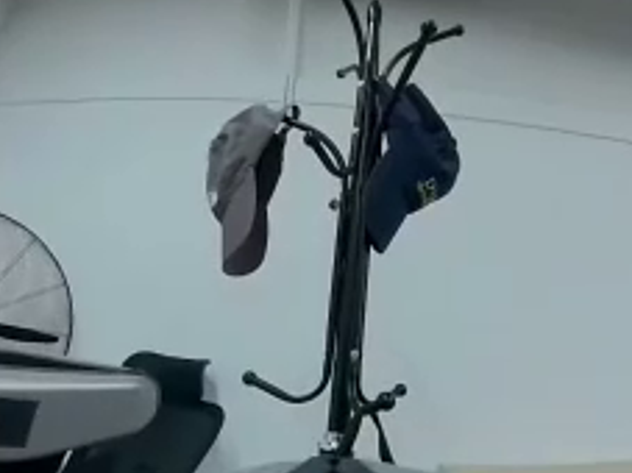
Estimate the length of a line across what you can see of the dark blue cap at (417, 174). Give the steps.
Actual size: about 11.1 cm
Opposite edges: (380, 164), (453, 185)
Size in pixels = sqrt((453 - 380)^2 + (185 - 164)^2) = 76 px
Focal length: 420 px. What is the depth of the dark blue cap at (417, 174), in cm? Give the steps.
Depth = focal length * actual size / size in pixels = 420 * 11.1 / 76 = 61.3 cm
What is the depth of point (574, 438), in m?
1.344
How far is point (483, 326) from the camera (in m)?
1.457
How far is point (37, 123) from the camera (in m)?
1.685
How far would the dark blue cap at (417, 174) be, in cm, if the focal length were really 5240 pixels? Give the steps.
Depth = focal length * actual size / size in pixels = 5240 * 11.1 / 76 = 765.3 cm
